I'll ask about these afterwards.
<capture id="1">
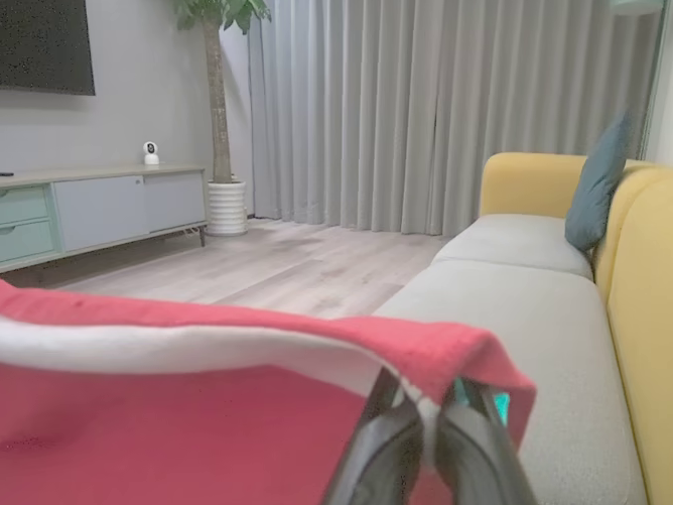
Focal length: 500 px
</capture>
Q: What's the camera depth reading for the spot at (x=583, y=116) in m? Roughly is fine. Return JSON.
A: {"result_m": 3.4}
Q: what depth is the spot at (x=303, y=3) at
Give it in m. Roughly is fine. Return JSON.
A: {"result_m": 4.1}
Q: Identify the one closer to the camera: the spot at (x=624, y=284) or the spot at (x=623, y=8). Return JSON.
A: {"result": "spot at (x=624, y=284)"}
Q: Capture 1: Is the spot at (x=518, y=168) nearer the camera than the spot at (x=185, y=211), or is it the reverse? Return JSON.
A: {"result": "spot at (x=518, y=168)"}
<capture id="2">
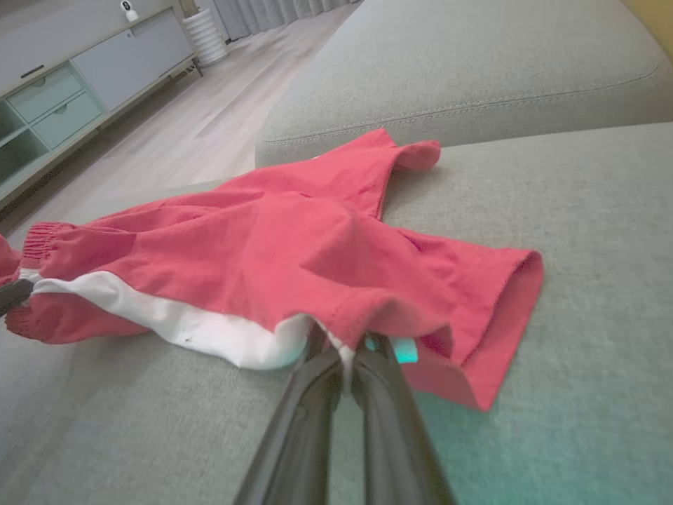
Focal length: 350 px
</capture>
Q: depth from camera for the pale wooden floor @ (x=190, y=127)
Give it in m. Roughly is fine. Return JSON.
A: {"result_m": 2.0}
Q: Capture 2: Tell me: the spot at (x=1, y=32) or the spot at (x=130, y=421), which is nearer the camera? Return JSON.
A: {"result": "spot at (x=130, y=421)"}
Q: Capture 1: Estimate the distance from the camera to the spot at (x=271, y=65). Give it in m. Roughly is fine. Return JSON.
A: {"result_m": 4.3}
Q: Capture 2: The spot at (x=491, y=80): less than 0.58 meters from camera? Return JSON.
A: {"result": true}
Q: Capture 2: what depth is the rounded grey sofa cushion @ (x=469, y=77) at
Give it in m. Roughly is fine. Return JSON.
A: {"result_m": 0.4}
